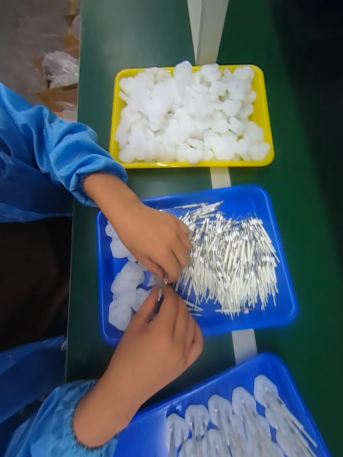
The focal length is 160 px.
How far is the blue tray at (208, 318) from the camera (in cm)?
28.3
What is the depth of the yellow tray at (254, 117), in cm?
33.1
